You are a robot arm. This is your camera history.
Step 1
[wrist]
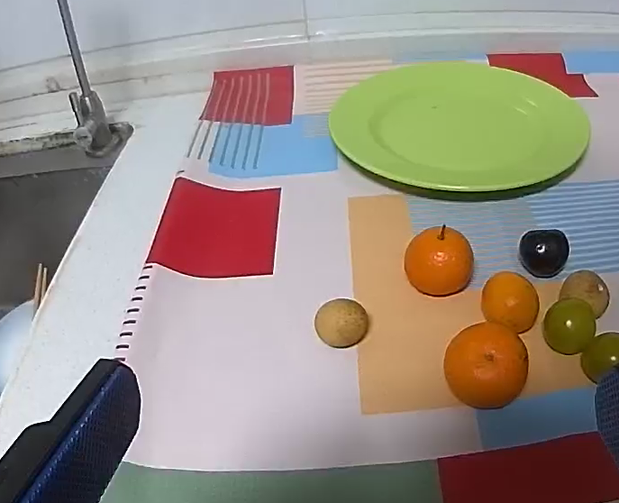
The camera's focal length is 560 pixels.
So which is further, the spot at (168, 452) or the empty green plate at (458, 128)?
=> empty green plate at (458, 128)
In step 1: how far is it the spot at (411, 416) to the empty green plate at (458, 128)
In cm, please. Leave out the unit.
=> 27.6
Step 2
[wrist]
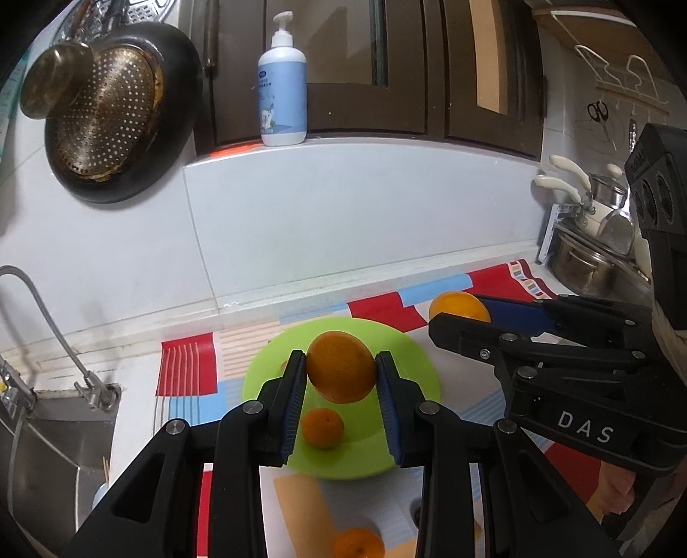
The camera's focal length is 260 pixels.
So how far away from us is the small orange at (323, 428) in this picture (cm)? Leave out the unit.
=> 21.3
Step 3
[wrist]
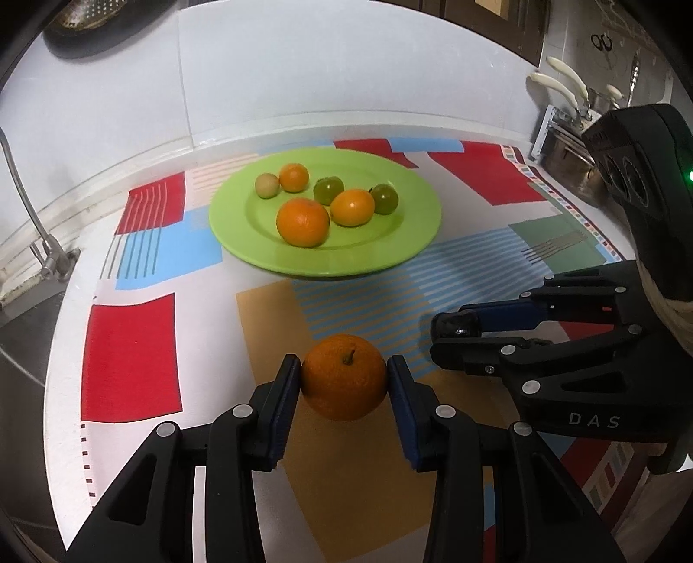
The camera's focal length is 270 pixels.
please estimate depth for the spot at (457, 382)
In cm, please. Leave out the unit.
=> 14.7
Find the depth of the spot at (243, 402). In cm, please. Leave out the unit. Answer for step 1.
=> 27.7
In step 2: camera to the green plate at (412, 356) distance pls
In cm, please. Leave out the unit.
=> 30.6
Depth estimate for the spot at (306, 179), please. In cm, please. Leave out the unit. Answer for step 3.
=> 25.1
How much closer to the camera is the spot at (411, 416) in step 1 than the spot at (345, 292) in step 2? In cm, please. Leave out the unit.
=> 13.3
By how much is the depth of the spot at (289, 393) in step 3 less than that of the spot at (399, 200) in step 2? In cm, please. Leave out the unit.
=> 26.1
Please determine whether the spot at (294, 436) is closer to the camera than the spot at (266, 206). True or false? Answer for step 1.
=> true
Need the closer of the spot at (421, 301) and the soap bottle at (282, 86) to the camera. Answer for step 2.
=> soap bottle at (282, 86)
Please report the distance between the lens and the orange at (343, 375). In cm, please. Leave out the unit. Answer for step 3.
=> 10.2
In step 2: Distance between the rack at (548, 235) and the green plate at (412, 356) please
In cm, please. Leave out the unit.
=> 49.5
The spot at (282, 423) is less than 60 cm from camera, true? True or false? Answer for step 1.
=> true
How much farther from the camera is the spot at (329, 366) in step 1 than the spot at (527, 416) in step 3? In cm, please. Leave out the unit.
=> 22.0
